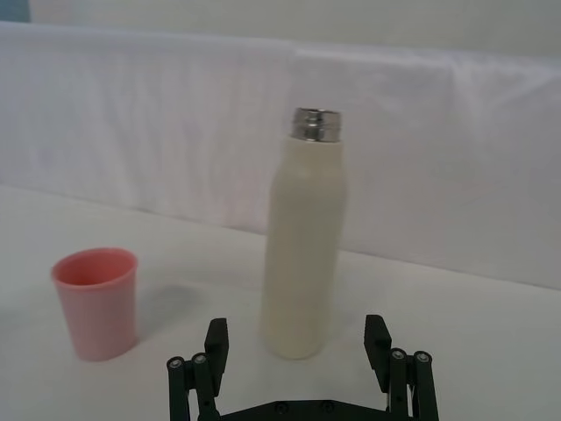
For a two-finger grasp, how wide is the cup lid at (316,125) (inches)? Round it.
1 inch
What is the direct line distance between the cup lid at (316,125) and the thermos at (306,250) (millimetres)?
100 millimetres
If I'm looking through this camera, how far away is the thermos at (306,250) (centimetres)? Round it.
29 centimetres
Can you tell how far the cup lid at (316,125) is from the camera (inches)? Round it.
10 inches
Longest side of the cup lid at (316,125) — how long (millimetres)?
37 millimetres
